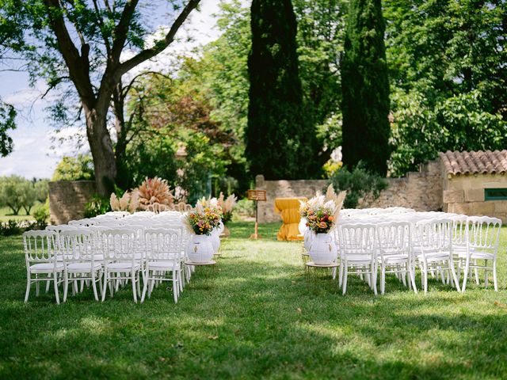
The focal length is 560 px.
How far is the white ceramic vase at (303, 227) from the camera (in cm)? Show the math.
Edge pixels: (303, 217), (303, 236)
True size ≈ 36.1 cm
Size in pixels = 236 - 217 = 19 px
Distance from the camera = focal length · true size / size in pixels = 560 · 36.1 / 19 = 1064.0 cm
